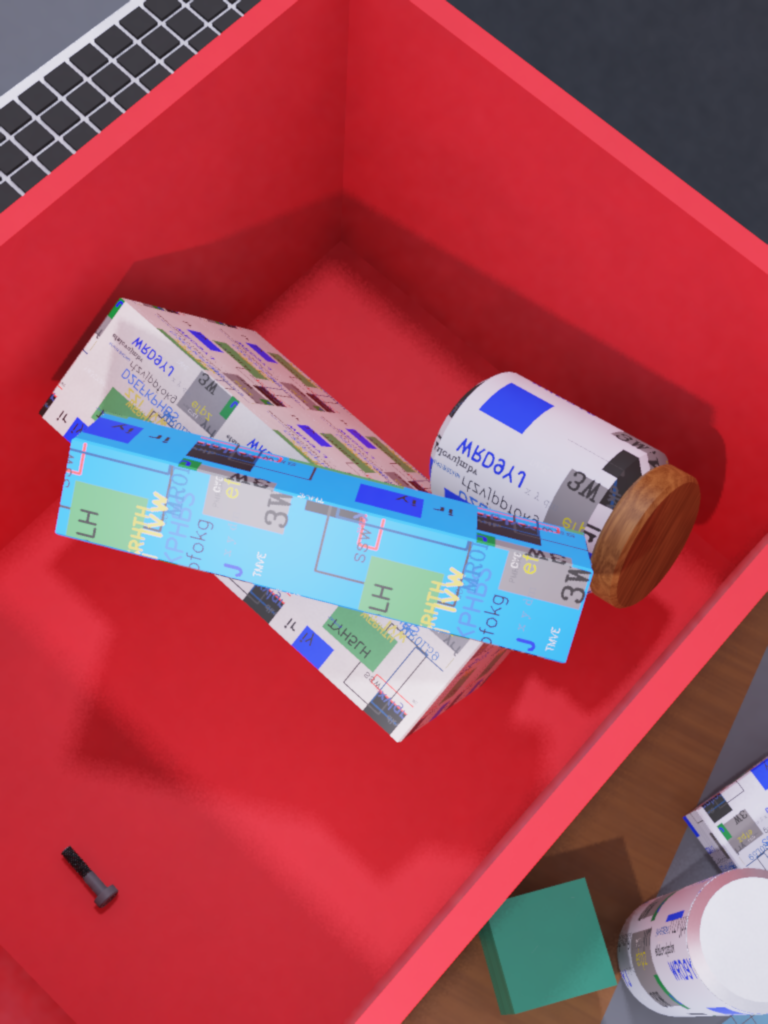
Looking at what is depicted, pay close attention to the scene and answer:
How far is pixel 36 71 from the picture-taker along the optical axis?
0.781 meters

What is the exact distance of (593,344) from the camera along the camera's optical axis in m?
0.648

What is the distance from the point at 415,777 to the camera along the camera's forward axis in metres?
0.661

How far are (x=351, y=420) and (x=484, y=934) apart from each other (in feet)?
0.826

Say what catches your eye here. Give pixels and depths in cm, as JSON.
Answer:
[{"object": "box", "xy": [326, 535], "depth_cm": 49.7}, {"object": "jar", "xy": [568, 480], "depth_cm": 58.3}]

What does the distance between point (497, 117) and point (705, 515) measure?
236 mm

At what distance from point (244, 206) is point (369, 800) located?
28.8 cm

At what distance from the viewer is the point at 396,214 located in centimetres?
69.5

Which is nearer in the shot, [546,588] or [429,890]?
[546,588]

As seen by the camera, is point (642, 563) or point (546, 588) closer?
point (546, 588)

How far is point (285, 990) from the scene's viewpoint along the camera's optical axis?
624 mm

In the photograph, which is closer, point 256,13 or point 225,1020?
point 256,13

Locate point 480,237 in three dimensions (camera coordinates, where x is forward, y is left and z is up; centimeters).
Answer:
(65.1, -4.6, 13.1)

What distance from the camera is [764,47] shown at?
1.120 m

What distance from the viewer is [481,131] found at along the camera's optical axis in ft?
1.922

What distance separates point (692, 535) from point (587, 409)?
3.42 inches

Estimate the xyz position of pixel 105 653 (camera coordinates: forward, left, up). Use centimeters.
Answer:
(67.5, 13.7, -7.0)

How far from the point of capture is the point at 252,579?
1.654ft
